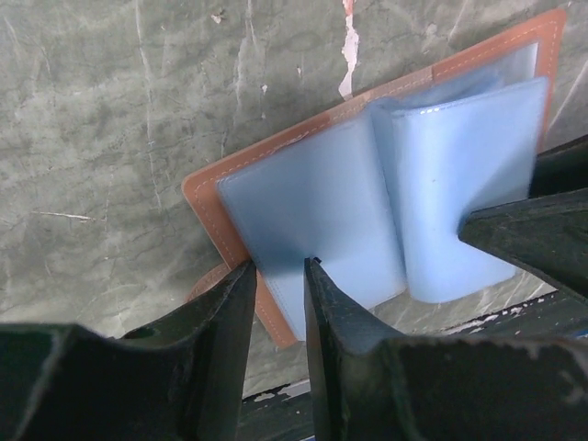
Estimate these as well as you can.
Along the camera's viewing axis, point [48, 15] is 95 millimetres out.
The estimated depth of point [261, 181] from the camera is 134 millimetres.
From the look of it, point [548, 265] is 129 millimetres from the camera.
Measured in 3D, the distance from point [248, 49] to point [548, 265] is 129 millimetres.
Between point [248, 49] and point [504, 45], the one closer to the camera is point [248, 49].
Point [54, 66] appears at a camera distance of 100 millimetres.
Along the camera's viewing axis, point [414, 38] is 130 millimetres out.
